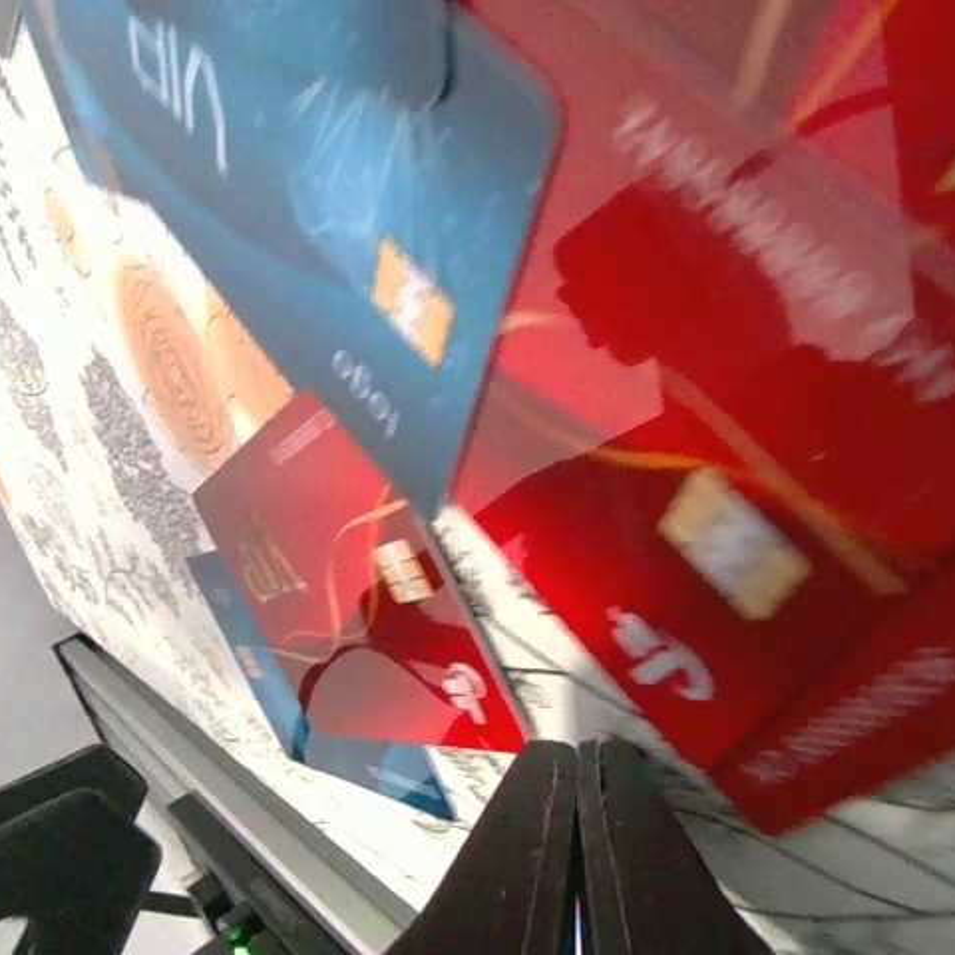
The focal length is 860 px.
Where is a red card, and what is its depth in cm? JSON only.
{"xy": [355, 601], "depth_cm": 12.9}
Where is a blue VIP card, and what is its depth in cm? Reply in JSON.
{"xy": [390, 766], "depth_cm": 15.1}
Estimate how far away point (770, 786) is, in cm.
7.6
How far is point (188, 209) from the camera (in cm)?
11.3
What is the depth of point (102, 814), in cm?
11.2
